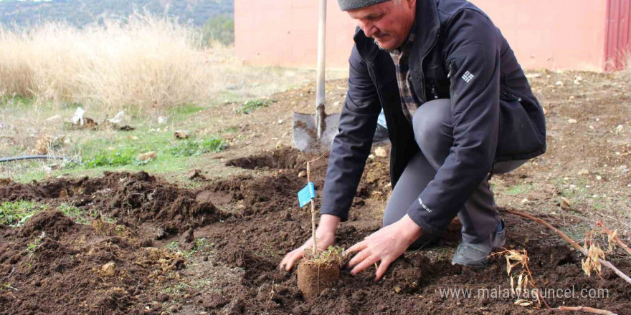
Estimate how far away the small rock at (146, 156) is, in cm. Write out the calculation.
Edge pixels: (137, 159), (157, 154)
Physical size ≈ 18.5 cm
Apparent size = √((157 - 137)² + (159 - 154)²) = 21 px
Focal length ≈ 550 px
Depth = focal length × physical size / apparent size = 550 × 18.5 / 21 = 484.5 cm
